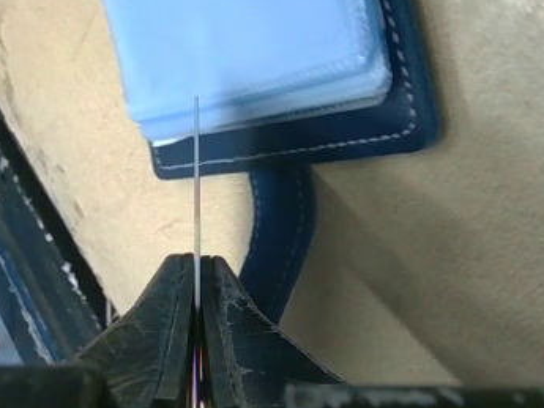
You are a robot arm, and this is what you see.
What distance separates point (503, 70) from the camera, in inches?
~4.5 in.
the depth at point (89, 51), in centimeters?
~22.9 cm.
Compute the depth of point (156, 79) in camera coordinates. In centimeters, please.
~17.6 cm.
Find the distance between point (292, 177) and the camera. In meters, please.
~0.156 m.
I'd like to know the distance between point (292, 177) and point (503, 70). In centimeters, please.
~5.6 cm.
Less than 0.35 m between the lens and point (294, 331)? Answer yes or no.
Yes.
